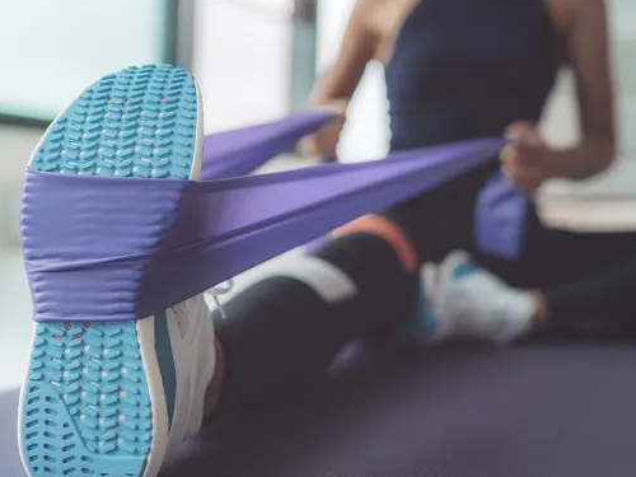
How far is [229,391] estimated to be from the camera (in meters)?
0.75

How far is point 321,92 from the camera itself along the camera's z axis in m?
1.54

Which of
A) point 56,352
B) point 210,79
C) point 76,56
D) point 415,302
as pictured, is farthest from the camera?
point 210,79

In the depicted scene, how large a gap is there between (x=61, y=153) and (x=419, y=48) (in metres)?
0.94

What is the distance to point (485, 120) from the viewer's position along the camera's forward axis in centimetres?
140

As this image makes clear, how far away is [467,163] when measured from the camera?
3.38ft

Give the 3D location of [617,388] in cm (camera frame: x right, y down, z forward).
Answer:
(35, 18, 104)

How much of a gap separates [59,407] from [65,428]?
14 millimetres

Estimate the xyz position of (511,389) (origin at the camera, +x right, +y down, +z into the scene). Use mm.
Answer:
(223, 174, 1015)

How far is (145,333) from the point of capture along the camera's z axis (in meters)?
0.56

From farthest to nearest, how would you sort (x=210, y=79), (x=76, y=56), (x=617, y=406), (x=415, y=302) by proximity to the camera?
(x=210, y=79)
(x=76, y=56)
(x=415, y=302)
(x=617, y=406)

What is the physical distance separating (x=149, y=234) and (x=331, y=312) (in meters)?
0.41

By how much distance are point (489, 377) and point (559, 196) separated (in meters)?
2.20

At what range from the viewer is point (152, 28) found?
2705 millimetres

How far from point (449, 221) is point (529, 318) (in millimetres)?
192

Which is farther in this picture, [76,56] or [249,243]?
[76,56]

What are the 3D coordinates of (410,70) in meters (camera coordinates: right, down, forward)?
(0.15, -0.27, 1.42)

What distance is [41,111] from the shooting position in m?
2.31

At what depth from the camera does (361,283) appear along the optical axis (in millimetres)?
1059

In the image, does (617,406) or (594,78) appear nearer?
(617,406)

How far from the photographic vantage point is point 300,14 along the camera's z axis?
3.57 meters

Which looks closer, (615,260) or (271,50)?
(615,260)

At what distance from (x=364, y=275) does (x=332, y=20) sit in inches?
102
